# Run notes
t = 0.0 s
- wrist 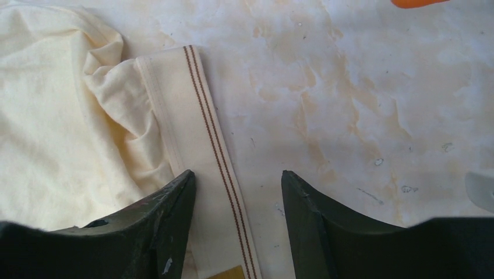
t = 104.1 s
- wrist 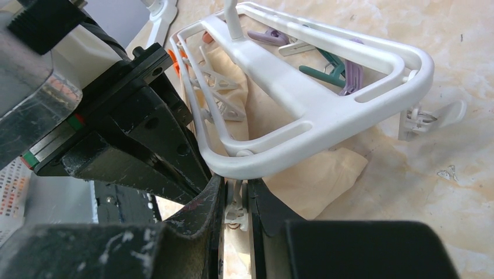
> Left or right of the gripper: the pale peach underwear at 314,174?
right
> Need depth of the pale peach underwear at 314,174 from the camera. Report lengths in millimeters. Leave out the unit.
216
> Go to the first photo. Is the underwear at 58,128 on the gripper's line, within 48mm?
No.
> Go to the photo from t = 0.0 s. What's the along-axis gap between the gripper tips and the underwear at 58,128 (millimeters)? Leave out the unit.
21
